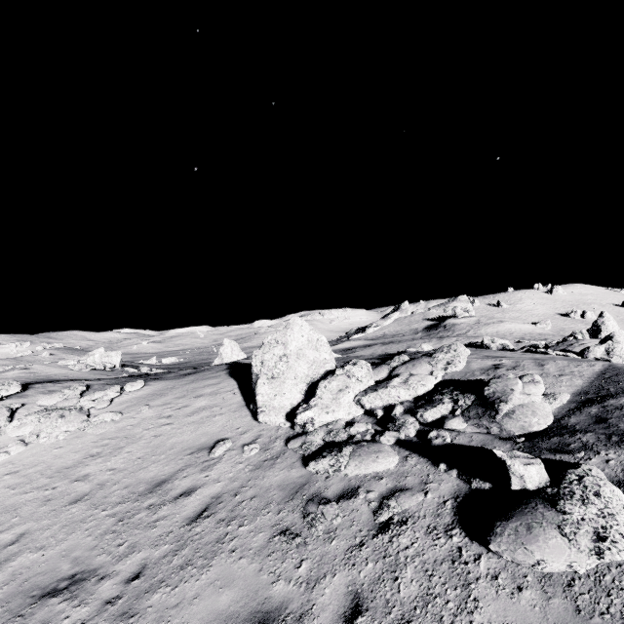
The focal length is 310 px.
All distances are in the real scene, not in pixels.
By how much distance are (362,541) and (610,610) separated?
2.94 meters

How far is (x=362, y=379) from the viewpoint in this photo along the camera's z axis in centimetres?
973

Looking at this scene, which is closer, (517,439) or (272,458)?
(517,439)

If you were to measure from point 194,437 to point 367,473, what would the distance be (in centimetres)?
643

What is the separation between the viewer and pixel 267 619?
4254 millimetres

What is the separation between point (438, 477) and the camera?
229 inches

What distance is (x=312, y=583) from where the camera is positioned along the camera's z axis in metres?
4.55

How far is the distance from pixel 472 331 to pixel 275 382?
3141 inches

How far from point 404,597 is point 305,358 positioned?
7.90m

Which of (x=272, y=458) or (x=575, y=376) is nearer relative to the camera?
(x=272, y=458)

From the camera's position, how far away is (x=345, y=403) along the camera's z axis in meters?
9.11

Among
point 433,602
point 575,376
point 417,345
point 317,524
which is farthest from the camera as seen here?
point 417,345

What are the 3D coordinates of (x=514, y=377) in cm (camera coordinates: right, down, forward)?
(495, 161, 764)

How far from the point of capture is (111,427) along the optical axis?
1230cm

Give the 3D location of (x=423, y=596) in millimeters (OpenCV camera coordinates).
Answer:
(1426, 3631, 3986)

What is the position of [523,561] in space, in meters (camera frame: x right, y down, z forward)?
(2.67, 3.16, 3.95)

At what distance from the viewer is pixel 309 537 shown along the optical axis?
17.5ft

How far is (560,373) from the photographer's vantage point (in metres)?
9.27

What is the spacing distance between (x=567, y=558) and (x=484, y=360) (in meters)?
7.90

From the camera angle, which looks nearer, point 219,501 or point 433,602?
point 433,602

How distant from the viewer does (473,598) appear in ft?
12.5

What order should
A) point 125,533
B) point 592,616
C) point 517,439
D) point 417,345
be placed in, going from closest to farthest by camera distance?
point 592,616
point 517,439
point 125,533
point 417,345

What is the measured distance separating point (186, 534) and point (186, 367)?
226 ft
